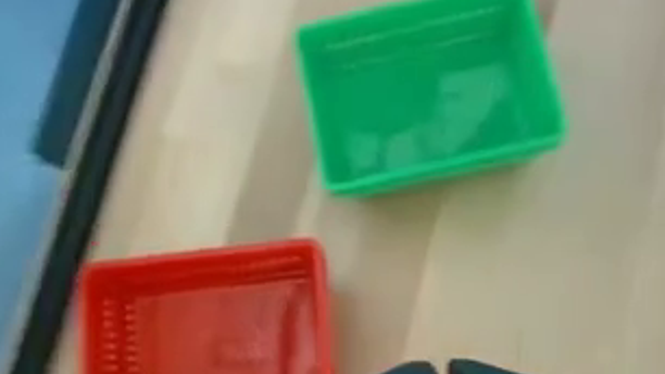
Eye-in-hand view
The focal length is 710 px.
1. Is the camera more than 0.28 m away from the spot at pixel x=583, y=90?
Yes.
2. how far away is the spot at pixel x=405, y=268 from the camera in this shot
0.495 m.
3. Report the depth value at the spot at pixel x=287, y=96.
0.548 m.
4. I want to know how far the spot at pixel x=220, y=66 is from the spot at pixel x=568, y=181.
0.276 m.
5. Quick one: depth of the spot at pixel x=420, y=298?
0.487 m.
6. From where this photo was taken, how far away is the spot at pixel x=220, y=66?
0.563 m.
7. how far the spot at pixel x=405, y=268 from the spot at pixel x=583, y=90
0.186 m.
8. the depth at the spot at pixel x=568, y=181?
0.497 m.
